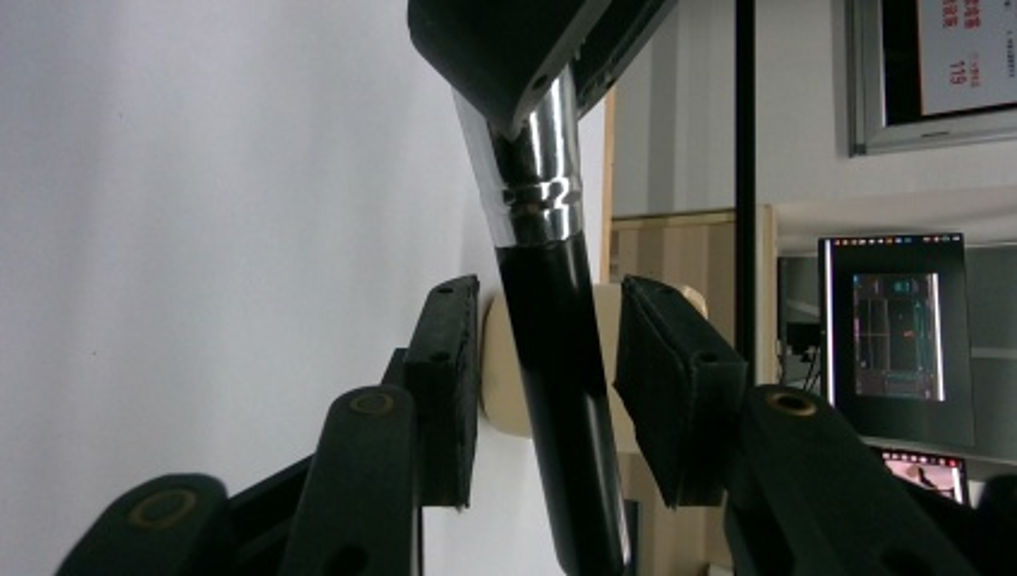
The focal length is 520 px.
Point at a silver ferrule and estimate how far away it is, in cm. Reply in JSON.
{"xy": [524, 166], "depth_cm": 7.3}
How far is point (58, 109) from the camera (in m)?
0.123
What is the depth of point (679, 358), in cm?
7.1
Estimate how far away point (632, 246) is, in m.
1.537
